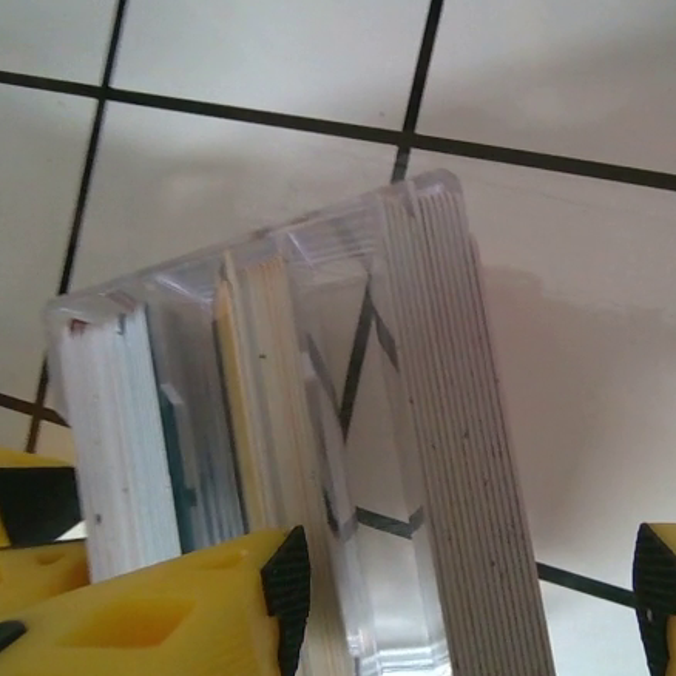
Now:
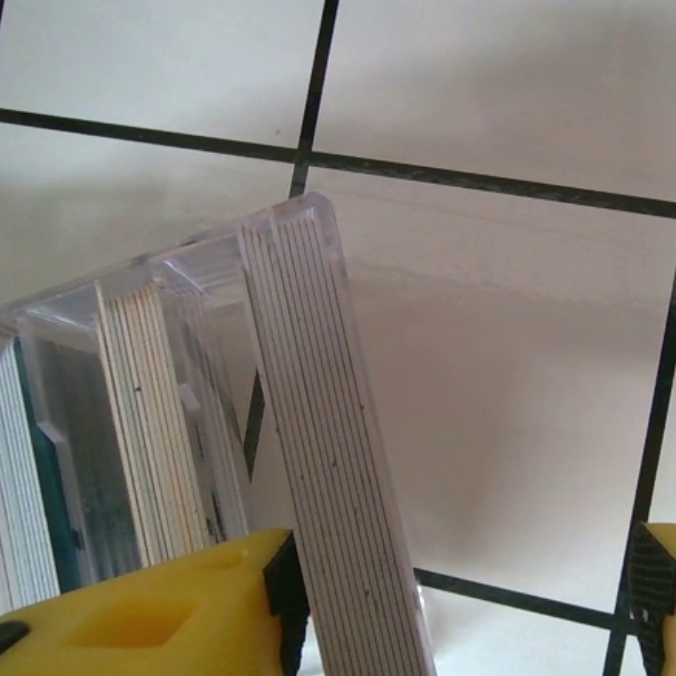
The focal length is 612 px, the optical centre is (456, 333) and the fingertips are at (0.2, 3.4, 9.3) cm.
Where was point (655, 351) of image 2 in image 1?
out of view
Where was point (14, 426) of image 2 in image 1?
[142, 386]
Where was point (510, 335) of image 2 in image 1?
[609, 325]
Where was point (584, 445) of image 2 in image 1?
out of view
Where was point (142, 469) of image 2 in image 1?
[264, 432]
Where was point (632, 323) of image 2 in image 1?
out of view
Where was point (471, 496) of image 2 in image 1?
[562, 484]
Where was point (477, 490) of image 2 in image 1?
[568, 479]
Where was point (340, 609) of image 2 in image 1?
[466, 577]
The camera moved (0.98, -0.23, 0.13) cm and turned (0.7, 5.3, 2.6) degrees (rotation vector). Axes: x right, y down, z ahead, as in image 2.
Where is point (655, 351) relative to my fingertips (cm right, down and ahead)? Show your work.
Same point in image 1: out of view, so can't triangulate
Depth by eye ~ 14.6 cm
Right of the camera = (x - centre x) * depth / focal length = (655 - 456) * 14.6 / 612 = 4.7 cm
Down from the camera = (y - centre y) * depth / focal length = (351 - 333) * 14.6 / 612 = 0.4 cm
From the fingertips = (right, down, depth) - fingertips = (4.7, 0.4, 14.6) - (0.2, 3.4, 9.3) = (4.5, -3.0, 5.3) cm
Would closing now pinch that exact spot? no
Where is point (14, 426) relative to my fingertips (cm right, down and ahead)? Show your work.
Same point in image 1: (142, 386)
Lens distortion: small
Corrected for the turn = (142, 386) rotated by (-0.7, -5.3, -2.6) degrees = (69, 413)
Parallax in x = 69 - 14 = 55 px
Pixels from centre = 69 - 456 = -387 px
Depth = (focal length * move right - pixels from centre * move ahead) / parallax = (612 * 0.98 - (-387) * 0.13) / 55 = (599.76 - (-50.31)) / 55 = 650.07 / 55 = 11.8 cm
Right of the camera = (x - centre x) * depth / focal length = (14 - 456) * 11.8 / 612 = -8.5 cm
Down from the camera = (y - centre y) * depth / focal length = (426 - 333) * 11.8 / 612 = 1.8 cm
From the fingertips = (right, down, depth) - fingertips = (-8.5, 1.8, 11.8) - (0.2, 3.4, 9.3) = (-8.7, -1.6, 2.5) cm
Would closing now pinch that exact spot? no
